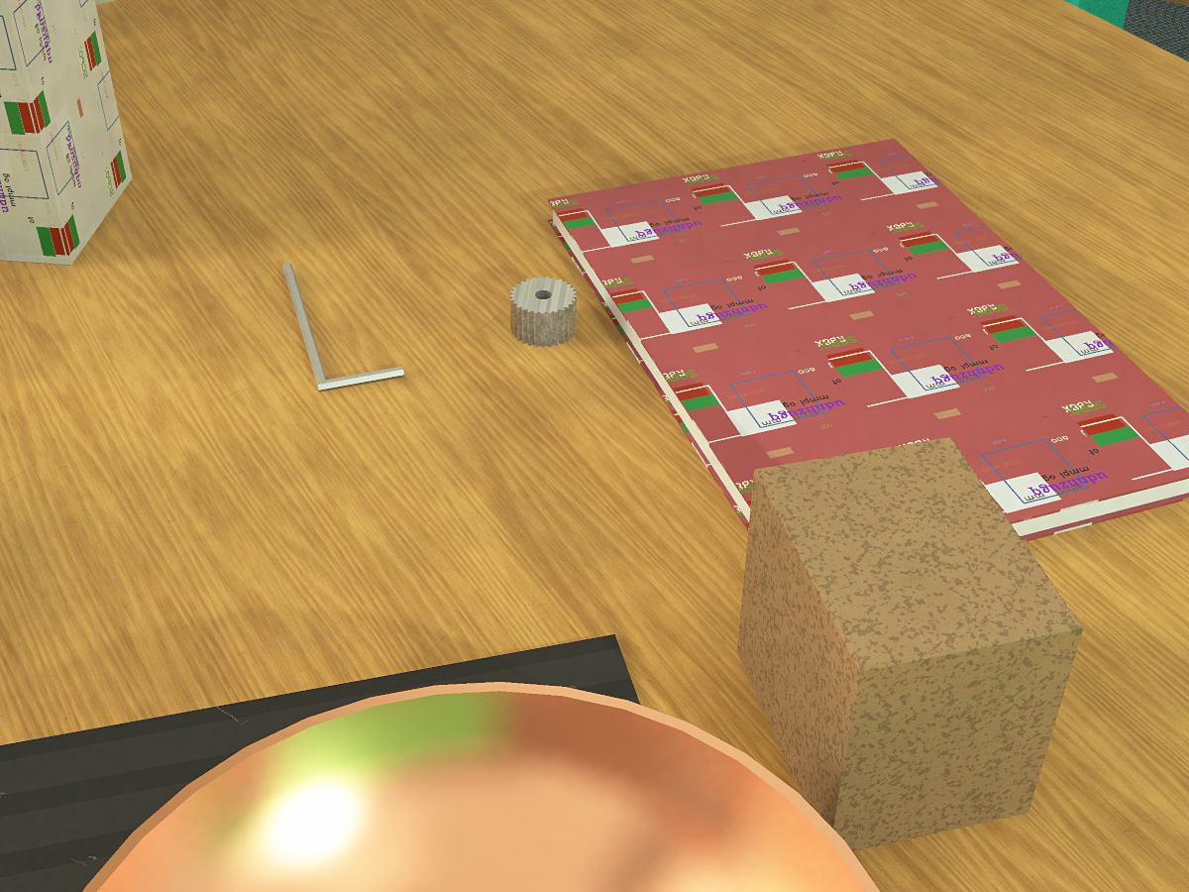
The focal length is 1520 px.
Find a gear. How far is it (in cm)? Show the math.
Pixel: (543, 311)
Opposite edges: (543, 278), (543, 347)
Span in the image = 347 - 278 = 69 px
Real span ≈ 2.7 cm
Distance from the camera = focal length × real span / span in the image = 1520 × 2.7 / 69 = 59.5 cm
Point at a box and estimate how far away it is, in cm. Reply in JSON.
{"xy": [901, 641], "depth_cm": 35.4}
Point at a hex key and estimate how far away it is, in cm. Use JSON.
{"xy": [314, 351], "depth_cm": 55.9}
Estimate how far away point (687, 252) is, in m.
0.599
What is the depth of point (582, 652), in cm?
44.6
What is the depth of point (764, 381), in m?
0.534
